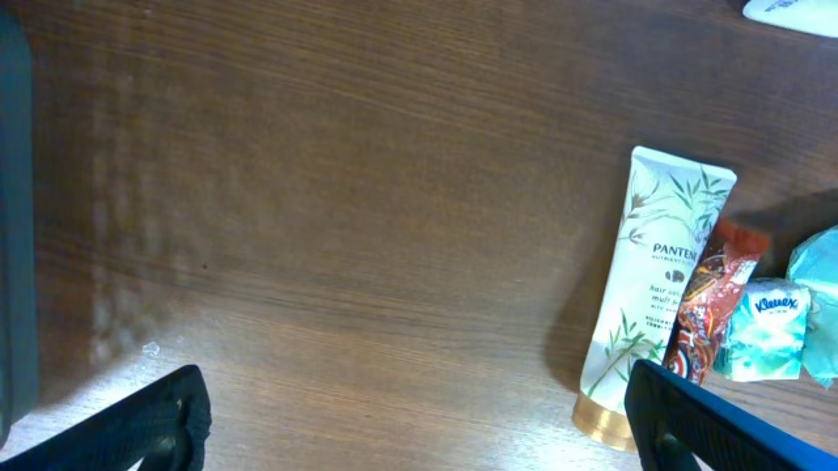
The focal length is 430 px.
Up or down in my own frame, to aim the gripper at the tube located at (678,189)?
down
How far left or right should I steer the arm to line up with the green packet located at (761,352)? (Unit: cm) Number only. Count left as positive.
-25.3
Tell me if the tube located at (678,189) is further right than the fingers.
yes
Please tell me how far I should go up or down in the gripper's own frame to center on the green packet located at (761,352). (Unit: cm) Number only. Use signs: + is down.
14.2
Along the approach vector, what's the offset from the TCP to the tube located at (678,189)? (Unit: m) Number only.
0.210
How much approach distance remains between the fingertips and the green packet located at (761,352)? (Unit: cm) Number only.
17.2
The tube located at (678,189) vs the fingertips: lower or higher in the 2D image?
higher
